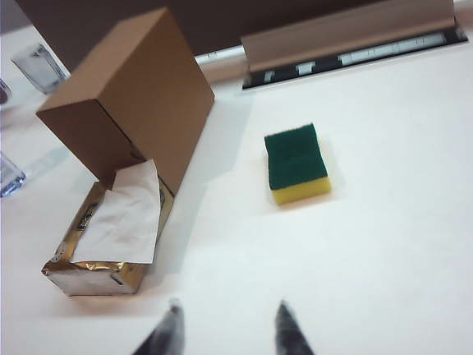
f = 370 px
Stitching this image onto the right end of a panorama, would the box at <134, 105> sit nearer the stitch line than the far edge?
Yes
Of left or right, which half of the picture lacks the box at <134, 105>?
Right
